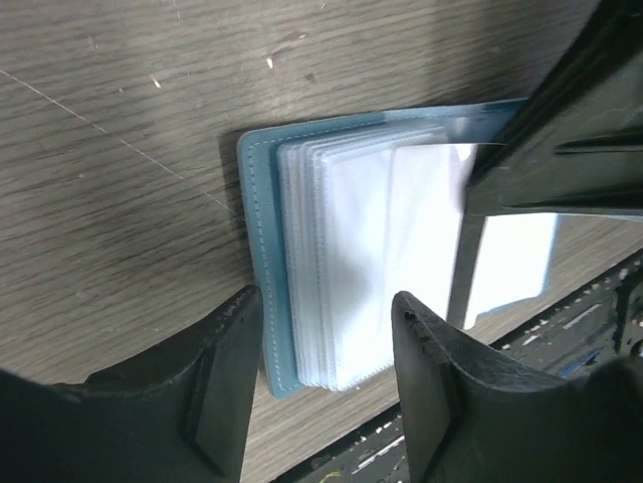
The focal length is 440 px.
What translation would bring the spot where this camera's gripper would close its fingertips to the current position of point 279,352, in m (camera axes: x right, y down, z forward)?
(-0.017, 0.023, 0.015)

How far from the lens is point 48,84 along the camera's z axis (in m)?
0.110

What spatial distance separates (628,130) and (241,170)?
12.7 centimetres

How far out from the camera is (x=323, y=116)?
14.9 cm

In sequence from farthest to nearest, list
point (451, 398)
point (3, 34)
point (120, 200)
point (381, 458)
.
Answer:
point (381, 458) > point (120, 200) > point (3, 34) > point (451, 398)

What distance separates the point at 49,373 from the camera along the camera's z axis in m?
0.135

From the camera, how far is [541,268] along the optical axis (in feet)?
0.689

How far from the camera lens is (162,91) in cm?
12.3

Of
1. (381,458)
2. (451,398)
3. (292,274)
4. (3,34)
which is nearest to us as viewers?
(451,398)

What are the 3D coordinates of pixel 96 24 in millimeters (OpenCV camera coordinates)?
(-57, -55, 111)

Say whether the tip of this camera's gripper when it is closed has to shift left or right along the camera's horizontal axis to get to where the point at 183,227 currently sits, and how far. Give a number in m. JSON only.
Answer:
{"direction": "left", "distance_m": 0.045}

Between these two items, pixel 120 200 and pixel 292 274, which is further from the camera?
pixel 292 274

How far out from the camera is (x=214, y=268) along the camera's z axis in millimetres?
149

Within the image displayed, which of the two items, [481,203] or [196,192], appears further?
[481,203]

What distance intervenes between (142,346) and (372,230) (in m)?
0.087

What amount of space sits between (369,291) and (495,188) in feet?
0.195

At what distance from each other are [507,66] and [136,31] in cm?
14.5

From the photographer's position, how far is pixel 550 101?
0.147 metres

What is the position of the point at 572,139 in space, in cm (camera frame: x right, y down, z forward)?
(8.5, -3.4, 14.4)

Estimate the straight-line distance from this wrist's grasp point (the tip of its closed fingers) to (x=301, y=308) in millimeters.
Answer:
11

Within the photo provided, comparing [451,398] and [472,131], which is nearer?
[451,398]

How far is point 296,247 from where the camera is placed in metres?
0.146

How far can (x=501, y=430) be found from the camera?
5.2cm

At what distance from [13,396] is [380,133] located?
12.7cm

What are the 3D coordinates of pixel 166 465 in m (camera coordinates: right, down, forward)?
(-0.023, 0.033, 0.065)

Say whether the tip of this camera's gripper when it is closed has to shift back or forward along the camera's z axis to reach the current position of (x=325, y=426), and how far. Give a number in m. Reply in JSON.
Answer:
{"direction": "forward", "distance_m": 0.055}

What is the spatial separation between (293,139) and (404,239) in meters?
0.054
